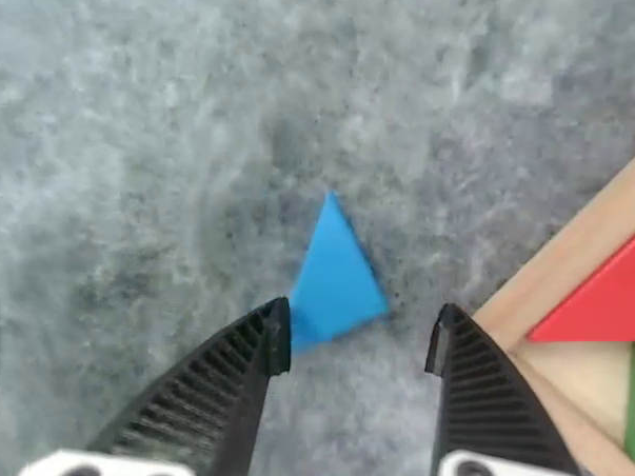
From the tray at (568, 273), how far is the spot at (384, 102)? ~6.7 cm.
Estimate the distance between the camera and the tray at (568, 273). ~12.8 cm.
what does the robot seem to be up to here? It seems to be picking up or placing a blue triangular piece, perhaps for a shape puzzle.
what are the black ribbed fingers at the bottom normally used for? They're normally used for gripping and holding objects.
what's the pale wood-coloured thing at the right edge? It looks like the corner of a wooden tray or frame with coloured pieces in it.
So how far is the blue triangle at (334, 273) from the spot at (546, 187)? ~6.3 cm.
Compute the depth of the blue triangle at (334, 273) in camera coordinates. ~14.1 cm.
